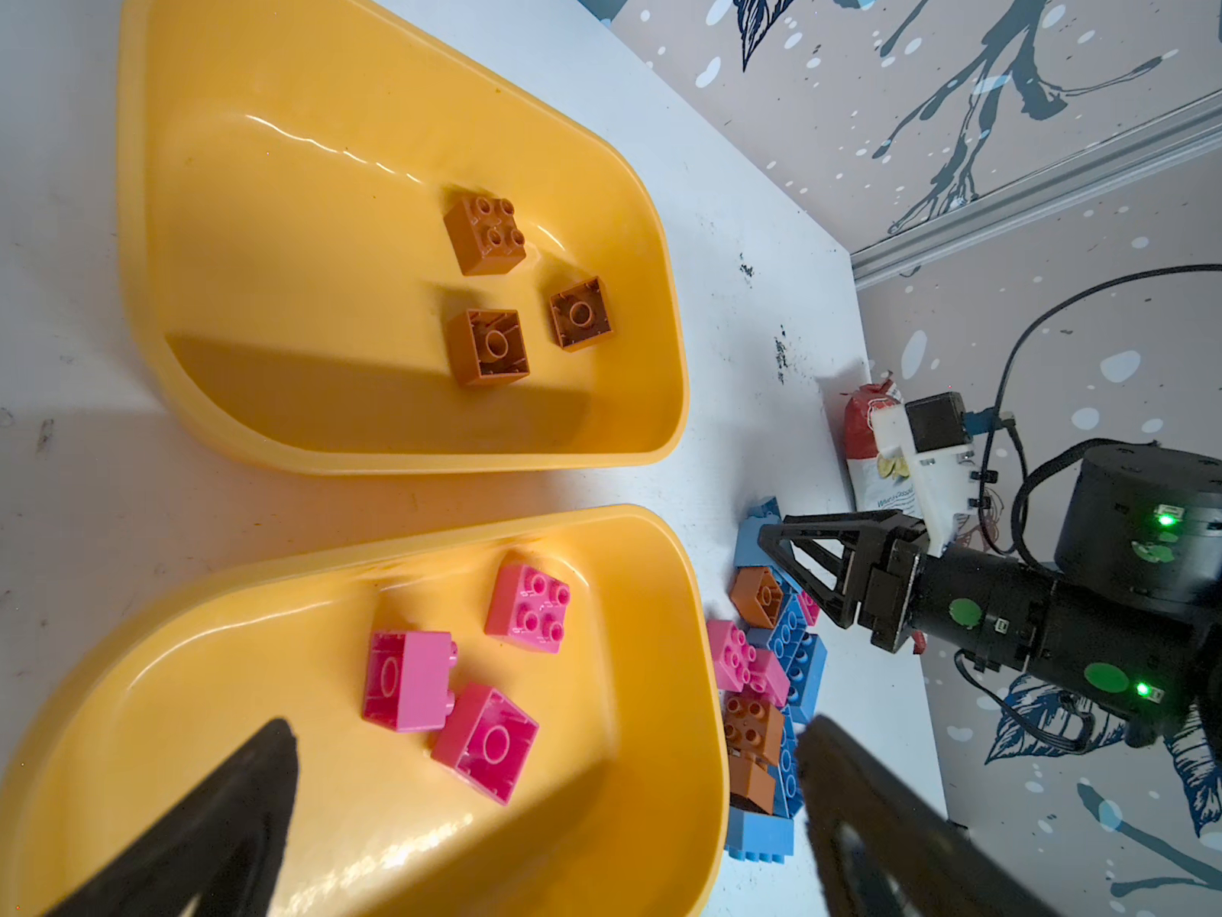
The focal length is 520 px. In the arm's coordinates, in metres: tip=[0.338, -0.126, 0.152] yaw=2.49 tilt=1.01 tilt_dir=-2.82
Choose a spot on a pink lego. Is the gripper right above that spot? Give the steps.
Pink lego: at (408, 698)
Spot straight below the gripper: (305, 681)
Gap right in the picture ≈ 0.026 m
Gap up in the picture ≈ -0.005 m
Picture right, in the arm's axes = (cos(yaw), sin(yaw)) = (cos(2.49), sin(2.49)) = (-0.795, 0.606)
Picture up, in the arm's axes = (-sin(yaw), cos(yaw)) = (-0.606, -0.795)
Move = gap right · picture right + gap up · picture up = 0.026 · (-0.795, 0.606) + (-0.005) · (-0.606, -0.795) = (-0.018, 0.020) m
New position = tip + move = (0.338, -0.126) + (-0.018, 0.020) = (0.320, -0.106) m
Distance to move = √((-0.018)² + 0.020²) = 0.027 m
Lined up (within 0.02 m)? 0.027 ≥ 0.02, so no
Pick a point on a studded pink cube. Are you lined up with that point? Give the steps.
Studded pink cube: at (530, 597)
Spot straight below the gripper: (305, 681)
Gap right in the picture ≈ 0.092 m
Gap up in the picture ≈ 0.030 m
Picture right, in the arm's axes = (cos(yaw), sin(yaw)) = (cos(2.49), sin(2.49)) = (-0.795, 0.606)
Picture up, in the arm's axes = (-sin(yaw), cos(yaw)) = (-0.606, -0.795)
Move = gap right · picture right + gap up · picture up = 0.092 · (-0.795, 0.606) + 0.030 · (-0.606, -0.795) = (-0.091, 0.032) m
New position = tip + move = (0.338, -0.126) + (-0.091, 0.032) = (0.247, -0.094) m
Distance to move = √((-0.091)² + 0.032²) = 0.096 m
Lined up (within 0.02 m)? 0.096 ≥ 0.02, so no
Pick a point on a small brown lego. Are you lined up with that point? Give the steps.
Small brown lego: at (480, 221)
Spot straight below the gripper: (305, 681)
Gap right in the picture ≈ 0.052 m
Gap up in the picture ≈ 0.203 m
Picture right, in the arm's axes = (cos(yaw), sin(yaw)) = (cos(2.49), sin(2.49)) = (-0.795, 0.606)
Picture up, in the arm's axes = (-sin(yaw), cos(yaw)) = (-0.606, -0.795)
Move = gap right · picture right + gap up · picture up = 0.052 · (-0.795, 0.606) + 0.203 · (-0.606, -0.795) = (-0.164, -0.130) m
New position = tip + move = (0.338, -0.126) + (-0.164, -0.130) = (0.174, -0.256) m
Distance to move = √((-0.164)² + (-0.130)²) = 0.209 m
Lined up (within 0.02 m)? 0.209 ≥ 0.02, so no
